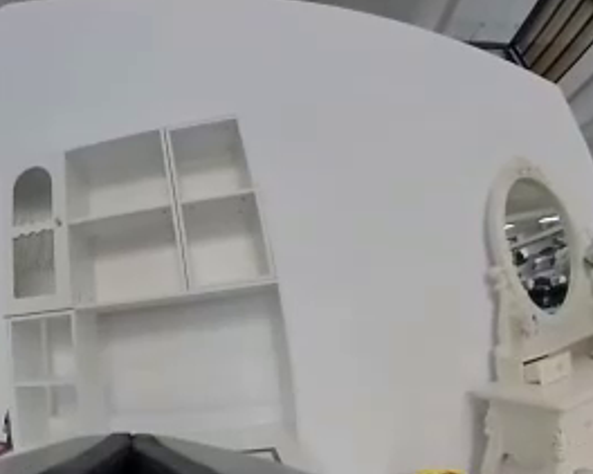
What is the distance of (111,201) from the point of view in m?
1.302

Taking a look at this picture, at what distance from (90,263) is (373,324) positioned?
1.151m

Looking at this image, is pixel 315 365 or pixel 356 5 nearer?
pixel 315 365

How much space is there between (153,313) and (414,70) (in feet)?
5.579

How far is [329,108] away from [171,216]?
910 millimetres

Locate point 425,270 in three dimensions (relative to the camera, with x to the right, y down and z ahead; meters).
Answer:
(0.527, 0.127, 1.475)

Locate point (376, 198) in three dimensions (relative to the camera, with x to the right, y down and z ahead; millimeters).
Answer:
(331, -156, 1515)

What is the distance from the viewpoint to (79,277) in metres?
1.035

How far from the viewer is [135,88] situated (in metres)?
1.508

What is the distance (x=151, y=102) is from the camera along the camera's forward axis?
58.86 inches

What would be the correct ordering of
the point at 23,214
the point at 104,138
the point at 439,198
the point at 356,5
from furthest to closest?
the point at 356,5
the point at 439,198
the point at 104,138
the point at 23,214

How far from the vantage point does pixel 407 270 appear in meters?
1.459

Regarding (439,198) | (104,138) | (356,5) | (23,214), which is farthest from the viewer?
(356,5)

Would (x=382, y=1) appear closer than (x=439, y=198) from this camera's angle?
No

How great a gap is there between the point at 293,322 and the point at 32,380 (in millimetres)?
1011

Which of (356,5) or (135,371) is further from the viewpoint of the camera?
(356,5)

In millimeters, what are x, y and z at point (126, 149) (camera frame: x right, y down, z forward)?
(-642, -371, 1225)

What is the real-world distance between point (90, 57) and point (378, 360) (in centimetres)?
204.2

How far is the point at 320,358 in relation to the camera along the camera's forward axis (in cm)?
130.7

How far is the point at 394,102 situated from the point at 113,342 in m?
1.660

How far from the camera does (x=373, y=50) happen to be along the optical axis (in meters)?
1.762

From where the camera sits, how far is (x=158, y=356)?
1.206 metres

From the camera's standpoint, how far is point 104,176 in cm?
132.4
